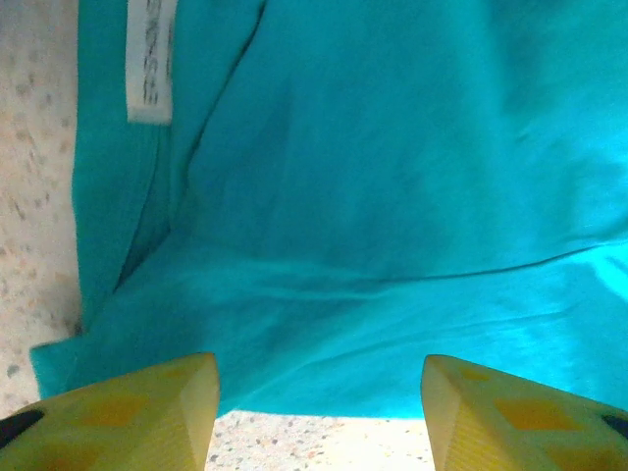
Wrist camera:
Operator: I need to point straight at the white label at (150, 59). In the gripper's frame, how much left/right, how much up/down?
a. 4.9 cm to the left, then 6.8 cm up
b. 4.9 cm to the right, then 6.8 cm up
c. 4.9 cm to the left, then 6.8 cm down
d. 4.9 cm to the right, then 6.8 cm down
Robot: a.
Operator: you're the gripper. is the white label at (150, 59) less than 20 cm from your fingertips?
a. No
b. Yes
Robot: b.
